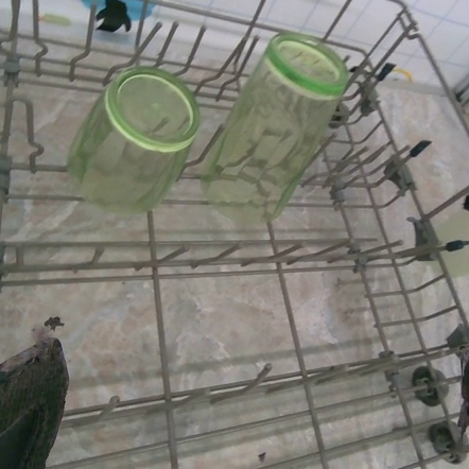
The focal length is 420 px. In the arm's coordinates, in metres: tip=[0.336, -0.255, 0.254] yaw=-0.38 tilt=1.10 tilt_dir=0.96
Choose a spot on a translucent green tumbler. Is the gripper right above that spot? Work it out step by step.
Translucent green tumbler: at (128, 151)
Where the gripper would land: (118, 442)
Gap right in the image ≈ -0.036 m, after correcting for the viewing angle (in raw pixels, the point is right of the landing spot)
Gap up in the image ≈ 0.152 m
Image right, in the arm's axes = (cos(yaw), sin(yaw)) = (cos(-0.38), sin(-0.38)) = (0.929, -0.371)
Image up, in the arm's axes = (-sin(yaw), cos(yaw)) = (0.371, 0.929)
Move = gap right × image right + gap up × image up = -0.036 × (0.929, -0.371) + 0.152 × (0.371, 0.929) = (0.023, 0.155) m
Target = tip + move = (0.336, -0.255) + (0.023, 0.155) = (0.359, -0.100) m
Distance to move = √(0.023² + 0.155²) = 0.157 m
Lined up (within 0.02 m)? 0.157 ≥ 0.02, so no
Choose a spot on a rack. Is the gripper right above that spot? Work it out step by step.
Rack: at (27, 68)
Where the gripper would land: (118, 442)
Gap right in the image ≈ -0.141 m
Gap up in the image ≈ 0.311 m
Image right, in the arm's axes = (cos(yaw), sin(yaw)) = (cos(-0.38), sin(-0.38)) = (0.929, -0.371)
Image up, in the arm's axes = (-sin(yaw), cos(yaw)) = (0.371, 0.929)
Move = gap right × image right + gap up × image up = -0.141 × (0.929, -0.371) + 0.311 × (0.371, 0.929) = (-0.016, 0.341) m
Target = tip + move = (0.336, -0.255) + (-0.016, 0.341) = (0.320, 0.086) m
Distance to move = √((-0.016)² + 0.341²) = 0.341 m
Lined up (within 0.02 m)? 0.341 ≥ 0.02, so no
